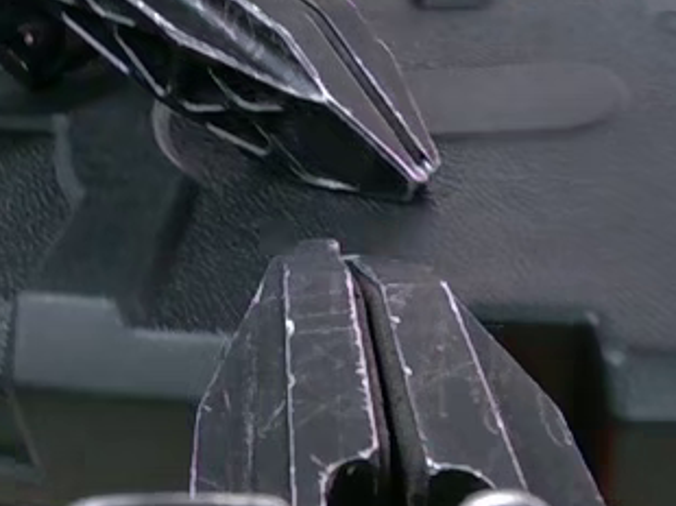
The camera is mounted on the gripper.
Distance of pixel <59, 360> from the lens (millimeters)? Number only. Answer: 117
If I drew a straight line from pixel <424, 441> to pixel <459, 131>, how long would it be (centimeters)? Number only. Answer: 9.1
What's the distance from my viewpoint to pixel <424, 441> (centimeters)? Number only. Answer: 6.6
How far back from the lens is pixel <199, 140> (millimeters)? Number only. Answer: 148
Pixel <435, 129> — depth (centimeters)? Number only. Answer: 15.0
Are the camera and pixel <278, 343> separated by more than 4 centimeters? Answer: Yes
